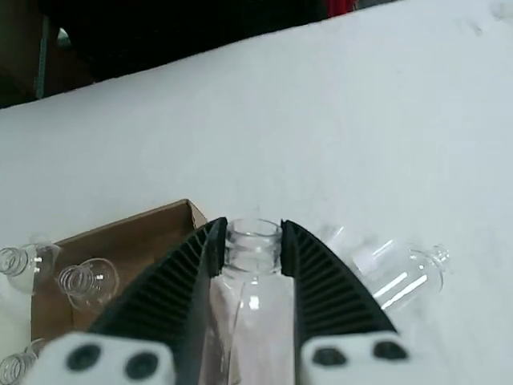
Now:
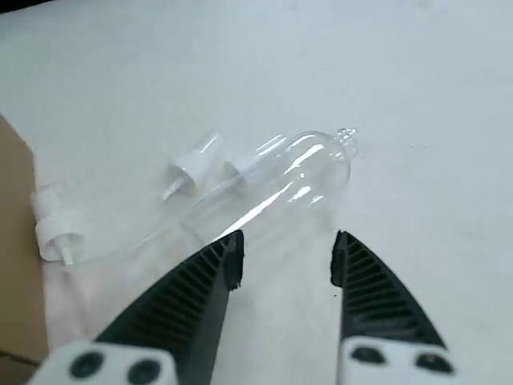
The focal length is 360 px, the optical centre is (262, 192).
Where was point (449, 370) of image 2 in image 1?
on the gripper
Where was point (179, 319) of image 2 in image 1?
on the gripper
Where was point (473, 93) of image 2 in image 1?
out of view
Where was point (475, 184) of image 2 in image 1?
out of view
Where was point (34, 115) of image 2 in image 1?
[199, 195]
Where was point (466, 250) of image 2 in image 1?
out of view
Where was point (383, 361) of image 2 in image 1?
on the gripper
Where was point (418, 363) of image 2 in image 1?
on the gripper
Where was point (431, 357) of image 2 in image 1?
on the gripper
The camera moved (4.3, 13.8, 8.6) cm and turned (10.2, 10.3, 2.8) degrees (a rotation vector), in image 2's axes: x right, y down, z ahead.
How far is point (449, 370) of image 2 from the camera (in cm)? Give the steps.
Match in image 1: it moves with the camera, so can't triangulate
Estimated depth ≈ 7.2 cm
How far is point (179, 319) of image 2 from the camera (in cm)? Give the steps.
Match in image 1: it moves with the camera, so can't triangulate
Estimated depth ≈ 9.2 cm
